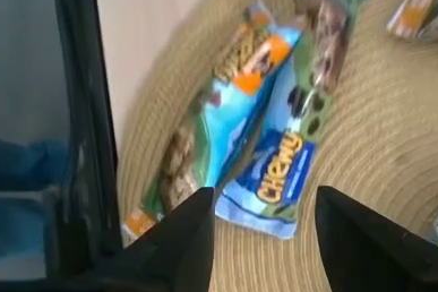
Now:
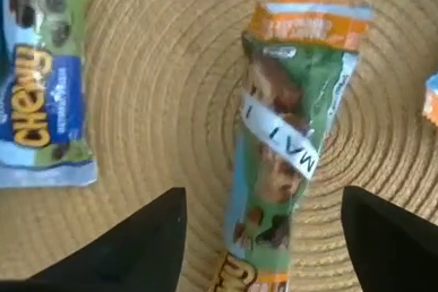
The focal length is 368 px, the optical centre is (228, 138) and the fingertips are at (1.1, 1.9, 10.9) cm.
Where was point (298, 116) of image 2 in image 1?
out of view
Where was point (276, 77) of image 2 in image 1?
out of view
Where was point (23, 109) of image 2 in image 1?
[272, 173]
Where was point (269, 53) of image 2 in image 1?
out of view
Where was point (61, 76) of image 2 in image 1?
[303, 156]
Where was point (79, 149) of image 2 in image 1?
[293, 212]
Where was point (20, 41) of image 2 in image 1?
[288, 126]
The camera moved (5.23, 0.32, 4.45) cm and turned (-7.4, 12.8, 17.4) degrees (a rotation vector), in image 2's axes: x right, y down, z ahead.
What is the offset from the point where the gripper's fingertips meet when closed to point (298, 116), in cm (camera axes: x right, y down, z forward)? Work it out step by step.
In image 1: out of view, so can't triangulate
Estimated depth: about 12.1 cm
Right of the camera = (x - centre x) * depth / focal length = (298 - 228) * 12.1 / 368 = 2.3 cm
Down from the camera = (y - centre y) * depth / focal length = (116 - 138) * 12.1 / 368 = -0.7 cm
Offset = (right, down, depth) - fingertips = (2.3, -0.7, 12.1) - (1.1, 1.9, 10.9) = (1.2, -2.6, 1.2) cm
Would the fingertips close on that exact spot? no
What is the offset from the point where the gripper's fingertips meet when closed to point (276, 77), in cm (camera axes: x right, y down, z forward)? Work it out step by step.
In image 1: out of view, so can't triangulate
Estimated depth: about 12.2 cm
Right of the camera = (x - centre x) * depth / focal length = (276 - 228) * 12.2 / 368 = 1.6 cm
Down from the camera = (y - centre y) * depth / focal length = (77 - 138) * 12.2 / 368 = -2.0 cm
Offset = (right, down, depth) - fingertips = (1.6, -2.0, 12.2) - (1.1, 1.9, 10.9) = (0.5, -3.9, 1.3) cm
Would the fingertips close on that exact spot? no
